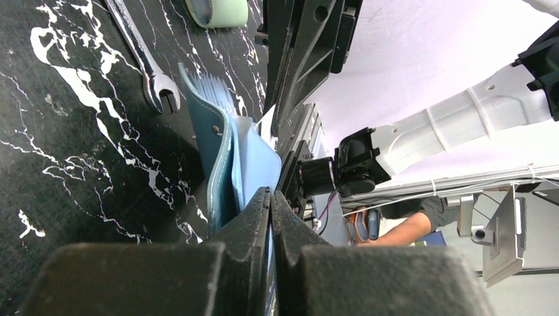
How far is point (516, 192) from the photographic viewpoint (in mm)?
669

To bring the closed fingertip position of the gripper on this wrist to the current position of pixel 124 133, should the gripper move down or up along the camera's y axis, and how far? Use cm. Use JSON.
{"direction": "up", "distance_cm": 3.6}

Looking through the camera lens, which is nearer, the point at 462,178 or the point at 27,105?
the point at 27,105

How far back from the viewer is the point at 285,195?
424 mm

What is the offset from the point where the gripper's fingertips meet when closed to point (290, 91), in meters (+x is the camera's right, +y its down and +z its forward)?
(0.013, -0.064, 0.040)

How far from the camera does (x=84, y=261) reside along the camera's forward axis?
0.03 m

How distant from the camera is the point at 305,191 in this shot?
487 millimetres

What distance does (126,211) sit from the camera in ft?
0.60

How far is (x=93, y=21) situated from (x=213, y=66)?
0.464ft

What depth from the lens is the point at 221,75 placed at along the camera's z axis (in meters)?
0.33

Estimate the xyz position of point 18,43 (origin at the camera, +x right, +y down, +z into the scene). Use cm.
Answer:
(-13.0, -6.0, 14.3)

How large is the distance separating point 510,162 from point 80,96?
0.86m

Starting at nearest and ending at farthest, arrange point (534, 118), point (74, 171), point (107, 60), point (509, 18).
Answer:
point (74, 171) → point (107, 60) → point (534, 118) → point (509, 18)

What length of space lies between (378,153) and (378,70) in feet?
1.03

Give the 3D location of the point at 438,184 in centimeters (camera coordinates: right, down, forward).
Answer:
(42.0, 6.0, 72.5)

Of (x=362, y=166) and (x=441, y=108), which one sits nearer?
(x=441, y=108)

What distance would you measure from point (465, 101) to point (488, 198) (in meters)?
0.54

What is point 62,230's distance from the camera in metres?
0.14

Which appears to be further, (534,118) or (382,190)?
(382,190)

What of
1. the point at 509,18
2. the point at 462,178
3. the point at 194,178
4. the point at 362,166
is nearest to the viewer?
the point at 194,178

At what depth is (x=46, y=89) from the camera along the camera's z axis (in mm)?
151

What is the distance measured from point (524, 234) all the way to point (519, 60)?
485 millimetres

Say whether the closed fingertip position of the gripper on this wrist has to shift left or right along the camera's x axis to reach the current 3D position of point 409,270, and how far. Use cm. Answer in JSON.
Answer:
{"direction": "right", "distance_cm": 1.7}

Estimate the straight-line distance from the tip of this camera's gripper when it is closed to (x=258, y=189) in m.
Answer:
0.008

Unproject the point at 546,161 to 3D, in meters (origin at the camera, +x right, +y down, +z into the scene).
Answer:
(0.638, 0.002, 0.661)

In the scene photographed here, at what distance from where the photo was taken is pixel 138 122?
205mm

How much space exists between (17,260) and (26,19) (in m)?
0.12
